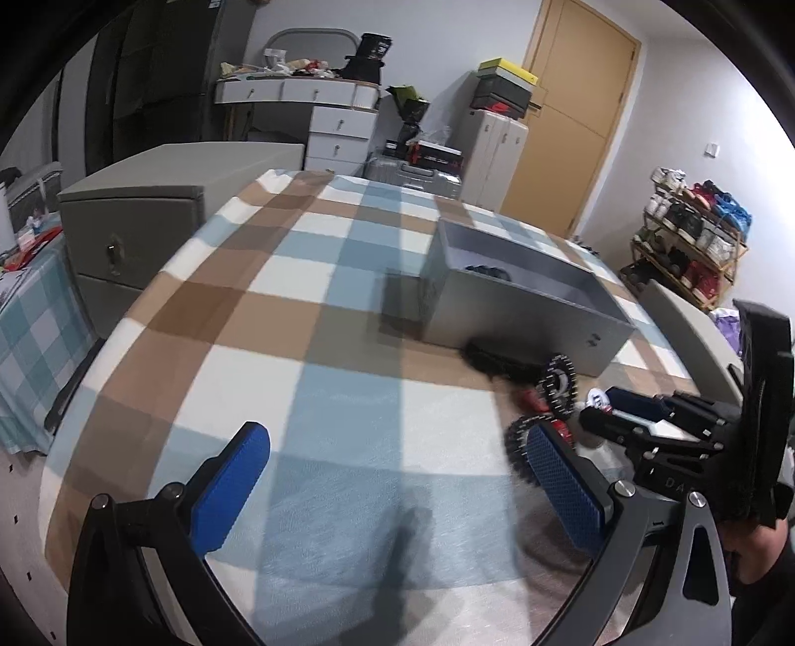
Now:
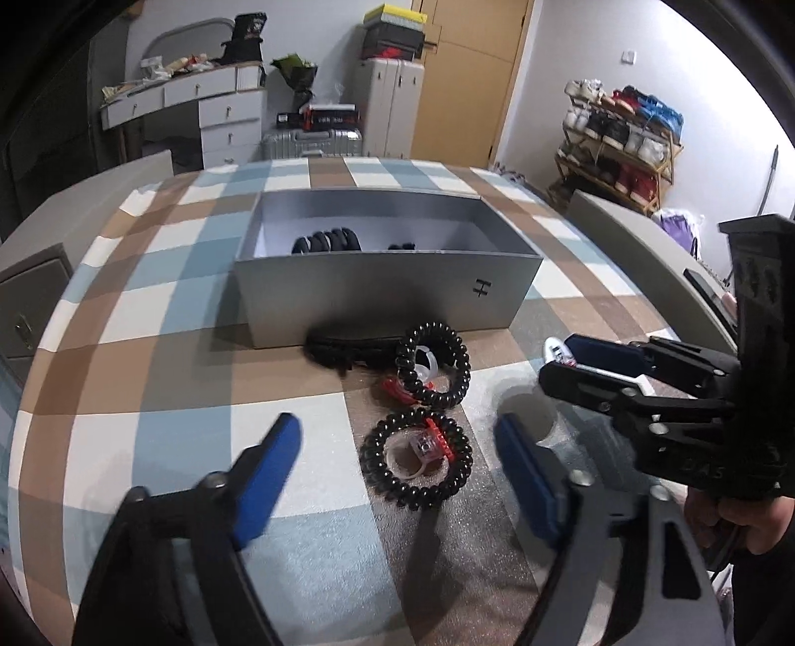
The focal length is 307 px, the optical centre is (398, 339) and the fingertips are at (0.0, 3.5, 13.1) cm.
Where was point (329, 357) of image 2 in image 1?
[487, 363]
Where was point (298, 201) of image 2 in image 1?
[462, 235]
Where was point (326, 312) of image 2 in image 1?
[490, 328]
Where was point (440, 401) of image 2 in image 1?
[562, 415]
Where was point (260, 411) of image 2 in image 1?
[427, 390]
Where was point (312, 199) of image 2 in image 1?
[472, 236]
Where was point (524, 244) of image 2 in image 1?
[622, 315]
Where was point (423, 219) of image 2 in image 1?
[546, 277]
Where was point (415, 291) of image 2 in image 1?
[545, 331]
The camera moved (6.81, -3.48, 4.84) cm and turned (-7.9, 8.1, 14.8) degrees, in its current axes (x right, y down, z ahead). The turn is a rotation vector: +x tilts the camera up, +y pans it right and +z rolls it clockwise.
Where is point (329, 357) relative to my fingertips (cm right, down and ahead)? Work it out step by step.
In image 1: (487, 363)
Lens distortion: small
With the camera's turn undone = (487, 363) rotated by (7.9, -8.1, -14.8) degrees = (440, 303)
Disparity in x = 440 - 329 = 111 px
Pixels from centre = 440 - 398 = 42 px
Depth = (focal length × move right - pixels from centre × move ahead) / disparity = (307 × 6.81 - 42 × 4.84) / 111 = (2090.67 - 203.28) / 111 = 1887.39 / 111 = 17.0 cm
Right of the camera = (x - centre x) × depth / focal length = (329 - 398) × 17.0 / 307 = -3.8 cm
Down from the camera = (y - centre y) × depth / focal length = (357 - 339) × 17.0 / 307 = 1.0 cm
Offset = (right, down, depth) - fingertips = (-3.8, 1.0, 17.0) - (0.0, 3.5, 13.1) = (-3.8, -2.5, 3.9) cm
Is that point where the fingertips would close? no
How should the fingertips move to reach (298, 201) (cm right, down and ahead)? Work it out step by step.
In image 1: (462, 235)
Lens distortion: too large to triangulate
Depth ≈ 20.1 cm
Right of the camera ≈ -7.3 cm
Down from the camera ≈ -10.2 cm
Offset = (right, down, depth) - fingertips = (-7.3, -10.2, 20.1) - (0.0, 3.5, 13.1) = (-7.3, -13.7, 7.0) cm
Is that point where the fingertips would close? no
